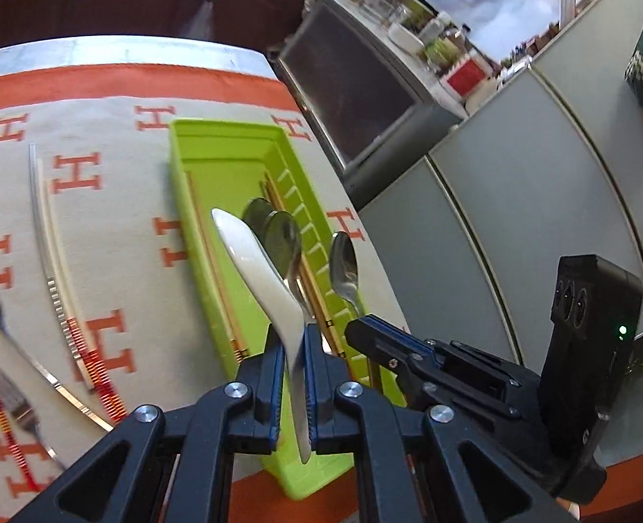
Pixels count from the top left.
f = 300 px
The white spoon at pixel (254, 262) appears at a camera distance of 101 millimeters.
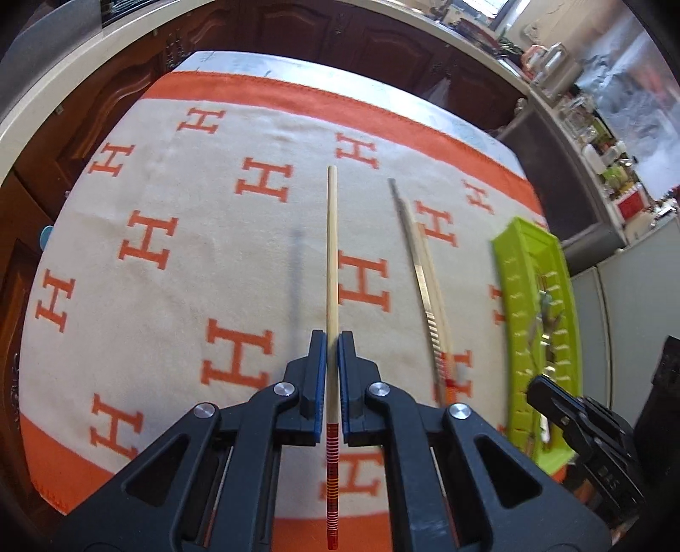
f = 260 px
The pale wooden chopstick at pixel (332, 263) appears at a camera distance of 139 millimeters.
